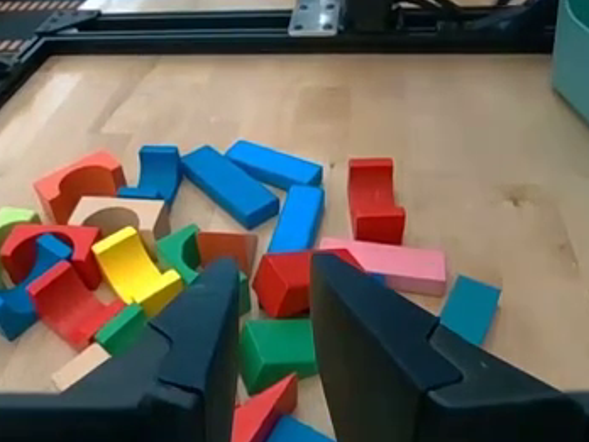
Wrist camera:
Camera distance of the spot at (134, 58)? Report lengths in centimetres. 58.9 cm
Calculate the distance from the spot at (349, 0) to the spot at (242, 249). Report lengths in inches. 13.3 in
